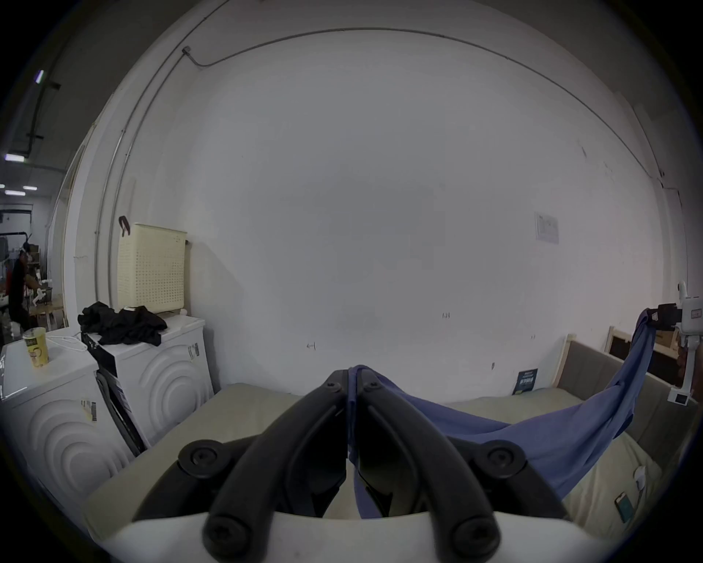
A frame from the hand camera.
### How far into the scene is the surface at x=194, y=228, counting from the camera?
102.1 cm.

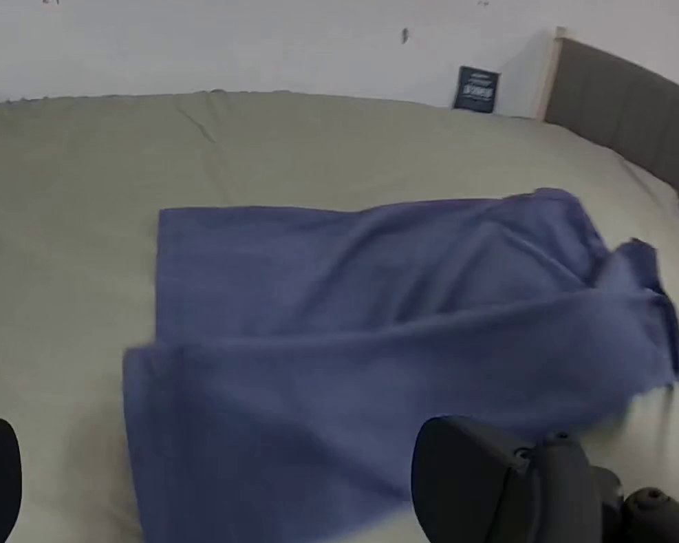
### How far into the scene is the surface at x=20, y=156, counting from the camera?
44.1 cm.

